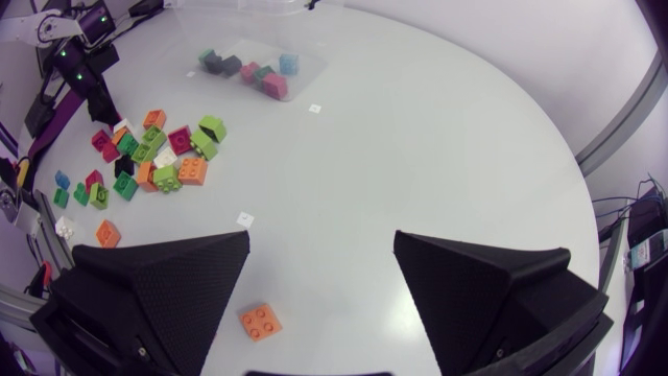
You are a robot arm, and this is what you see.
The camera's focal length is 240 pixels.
Let me know the depth of the point at 201,253. Measure in millimeters. Leave out the unit.
65
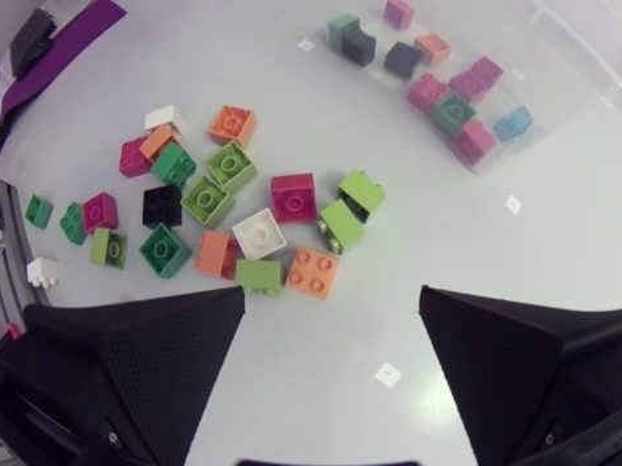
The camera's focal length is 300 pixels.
Let me know the depth of the point at 337,381. Measure in millimeters. Leave out the unit.
208
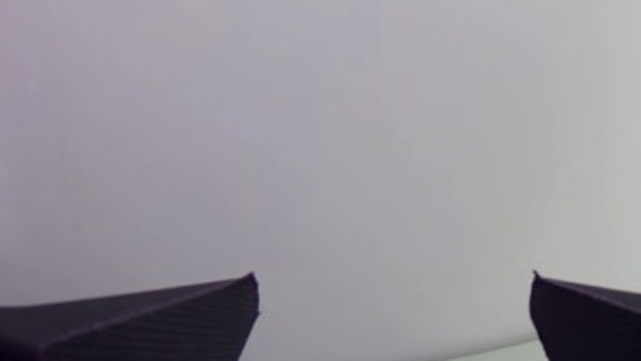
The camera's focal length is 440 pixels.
Let me know the depth of the point at 624,235. Measure in millimeters. Leave out the unit.
607
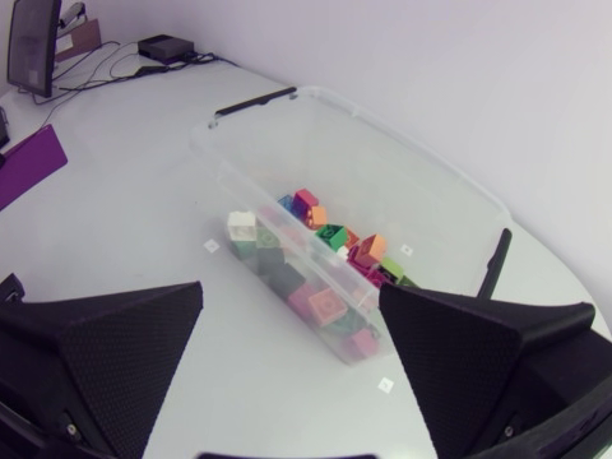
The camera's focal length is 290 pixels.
Let me know the depth of the point at 313,413. Measure in millimeters. Leave out the unit.
263
